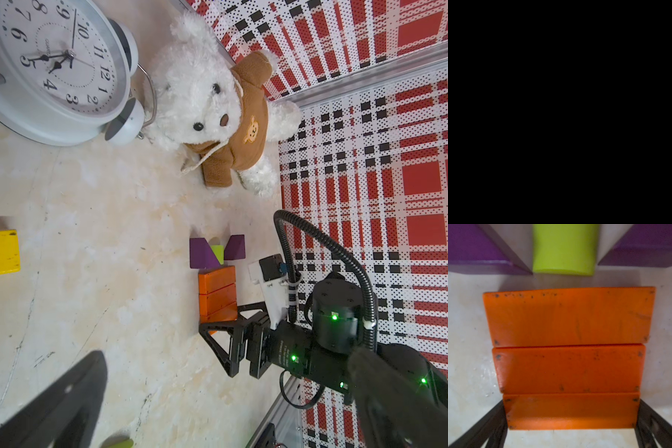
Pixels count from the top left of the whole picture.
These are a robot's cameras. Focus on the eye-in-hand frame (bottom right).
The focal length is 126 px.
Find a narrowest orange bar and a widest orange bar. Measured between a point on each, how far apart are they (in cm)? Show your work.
Narrowest orange bar: pixel (570, 411), depth ≈ 8.3 cm
Widest orange bar: pixel (568, 317), depth ≈ 6.7 cm
Difference in the image plane ≈ 5.6 cm
Depth difference = 8.3 - 6.7 = 1.6 cm
Total distance = sqrt(difference in the image plane^2 + depth difference^2) = sqrt(5.6^2 + 1.6^2) = 5.8 cm
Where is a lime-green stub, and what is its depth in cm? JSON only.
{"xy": [563, 249], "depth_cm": 5.9}
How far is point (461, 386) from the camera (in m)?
0.10
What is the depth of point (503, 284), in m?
0.08
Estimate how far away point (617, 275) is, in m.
0.08
